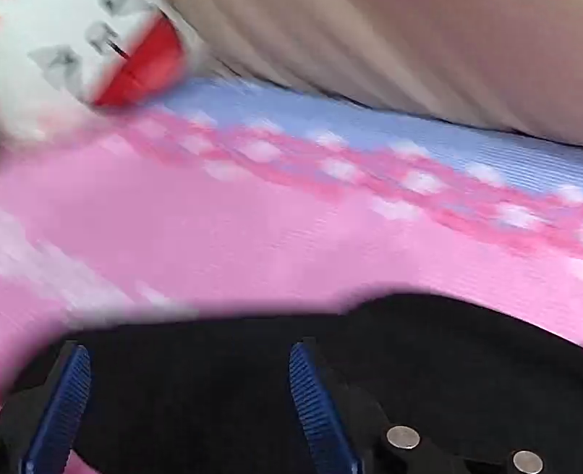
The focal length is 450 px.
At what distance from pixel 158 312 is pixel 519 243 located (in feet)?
0.966

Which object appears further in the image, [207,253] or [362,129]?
[362,129]

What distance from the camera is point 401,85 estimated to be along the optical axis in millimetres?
517

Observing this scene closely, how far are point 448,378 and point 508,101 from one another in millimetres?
351

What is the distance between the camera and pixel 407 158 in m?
0.451

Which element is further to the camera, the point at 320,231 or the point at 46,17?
the point at 46,17

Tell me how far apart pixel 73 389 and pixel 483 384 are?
0.211 m

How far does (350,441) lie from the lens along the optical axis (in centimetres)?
7.9

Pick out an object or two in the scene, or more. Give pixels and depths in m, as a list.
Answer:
- pants (224, 441): 0.220 m

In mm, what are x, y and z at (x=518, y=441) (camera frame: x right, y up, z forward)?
(124, -102, 194)

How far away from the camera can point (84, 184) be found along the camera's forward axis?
480mm

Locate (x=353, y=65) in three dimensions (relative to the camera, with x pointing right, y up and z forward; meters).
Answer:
(0.085, 0.213, 0.532)

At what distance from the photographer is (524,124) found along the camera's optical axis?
1.507 feet

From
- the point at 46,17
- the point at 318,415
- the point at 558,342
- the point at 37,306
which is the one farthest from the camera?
the point at 46,17

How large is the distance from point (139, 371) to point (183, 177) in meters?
0.254

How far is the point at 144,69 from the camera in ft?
2.010

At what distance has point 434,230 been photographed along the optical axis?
360mm

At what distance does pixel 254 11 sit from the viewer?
0.541 metres
